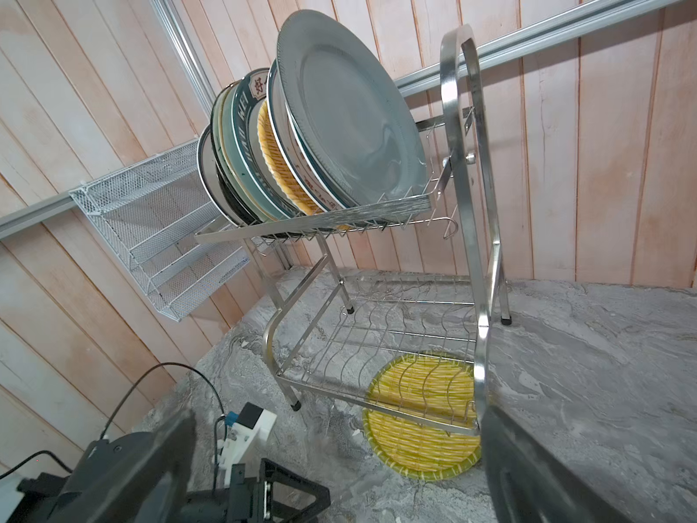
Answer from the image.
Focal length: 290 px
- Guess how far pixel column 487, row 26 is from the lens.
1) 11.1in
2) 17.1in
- 2
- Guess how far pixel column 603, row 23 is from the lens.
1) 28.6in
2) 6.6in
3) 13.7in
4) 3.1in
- 3
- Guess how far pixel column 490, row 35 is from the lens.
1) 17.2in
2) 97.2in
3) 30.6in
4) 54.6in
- 1
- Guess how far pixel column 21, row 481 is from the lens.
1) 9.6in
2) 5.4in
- 1
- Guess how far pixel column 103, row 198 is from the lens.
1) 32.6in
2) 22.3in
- 2
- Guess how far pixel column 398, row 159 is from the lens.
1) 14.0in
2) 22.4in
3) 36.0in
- 1
